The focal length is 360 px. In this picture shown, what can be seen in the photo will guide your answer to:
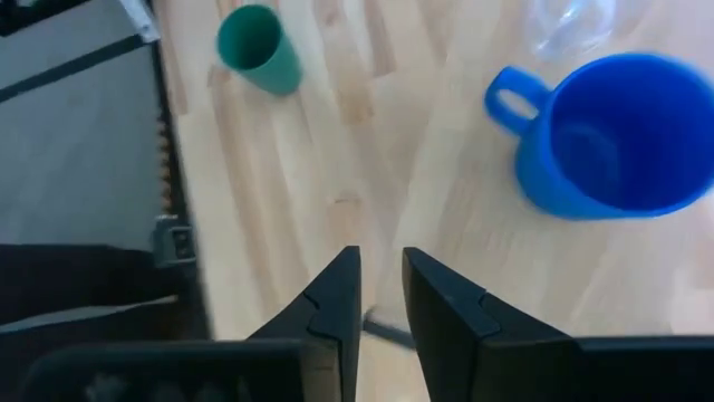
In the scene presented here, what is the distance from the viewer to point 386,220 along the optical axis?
1.433 feet

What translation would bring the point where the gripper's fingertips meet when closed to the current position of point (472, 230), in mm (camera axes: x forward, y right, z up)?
(168, 79, -5)

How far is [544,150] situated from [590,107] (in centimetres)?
8.3

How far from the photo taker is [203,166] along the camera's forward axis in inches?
19.27

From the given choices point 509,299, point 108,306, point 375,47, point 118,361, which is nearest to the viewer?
point 118,361

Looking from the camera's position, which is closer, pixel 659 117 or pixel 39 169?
pixel 659 117

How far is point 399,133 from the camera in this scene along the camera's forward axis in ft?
1.463

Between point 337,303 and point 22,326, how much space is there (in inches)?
40.05

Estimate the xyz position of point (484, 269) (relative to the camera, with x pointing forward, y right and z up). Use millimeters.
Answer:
(273, 98, -52)

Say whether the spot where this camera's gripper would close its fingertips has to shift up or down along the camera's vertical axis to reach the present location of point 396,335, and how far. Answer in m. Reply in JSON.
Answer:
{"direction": "down", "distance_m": 0.077}

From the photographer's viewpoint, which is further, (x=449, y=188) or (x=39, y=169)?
(x=39, y=169)

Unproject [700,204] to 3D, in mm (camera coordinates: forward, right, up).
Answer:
(378, 364, -5)

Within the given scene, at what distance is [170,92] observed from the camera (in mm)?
512

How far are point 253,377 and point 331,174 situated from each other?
424 mm

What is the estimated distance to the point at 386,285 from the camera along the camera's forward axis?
0.286m

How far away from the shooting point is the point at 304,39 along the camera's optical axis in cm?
48.4

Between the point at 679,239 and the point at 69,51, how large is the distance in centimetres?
199.6

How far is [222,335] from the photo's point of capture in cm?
45.8

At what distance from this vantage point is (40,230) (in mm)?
1476

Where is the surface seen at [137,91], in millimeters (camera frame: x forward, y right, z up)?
(1425, -860, 432)

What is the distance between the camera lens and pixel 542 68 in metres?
0.282

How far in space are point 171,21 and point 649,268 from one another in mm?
631

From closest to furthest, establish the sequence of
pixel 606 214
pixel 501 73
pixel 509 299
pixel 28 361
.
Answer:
pixel 606 214 → pixel 501 73 → pixel 509 299 → pixel 28 361

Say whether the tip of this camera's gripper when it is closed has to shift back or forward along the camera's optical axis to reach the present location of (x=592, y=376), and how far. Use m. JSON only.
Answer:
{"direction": "back", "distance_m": 0.072}

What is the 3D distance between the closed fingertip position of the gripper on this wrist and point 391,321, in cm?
18.5

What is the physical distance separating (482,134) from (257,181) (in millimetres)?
297
